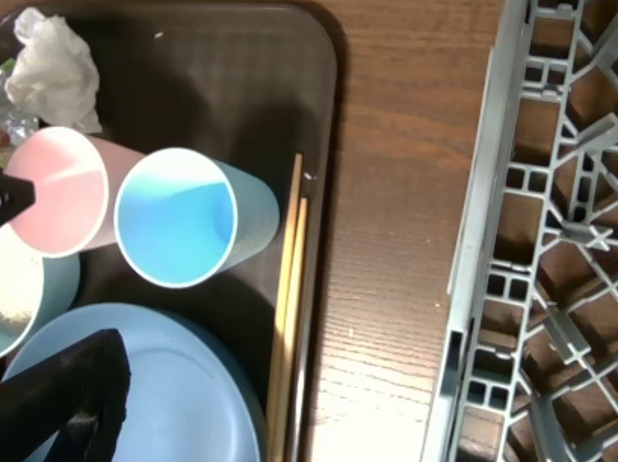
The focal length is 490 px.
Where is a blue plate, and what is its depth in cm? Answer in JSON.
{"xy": [195, 423], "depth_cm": 35.0}
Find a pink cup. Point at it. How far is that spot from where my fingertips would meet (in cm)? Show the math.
Where the fingertips would meet: at (382, 369), depth ~ 9.5 cm
Pink cup: at (74, 163), depth ~ 29.4 cm
Ahead = object depth - fingertip depth = 29.4 - 9.5 = 19.9 cm
Right of the fingertips ~ -18.6 cm
Down from the fingertips ~ -5.0 cm
Distance = sqrt(ahead**2 + right**2 + down**2) = sqrt(19.9**2 + (-18.6)**2 + (-5.0)**2) = 27.7 cm
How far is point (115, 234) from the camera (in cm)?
29.6
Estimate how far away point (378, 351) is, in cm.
33.0
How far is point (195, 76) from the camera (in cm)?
36.5
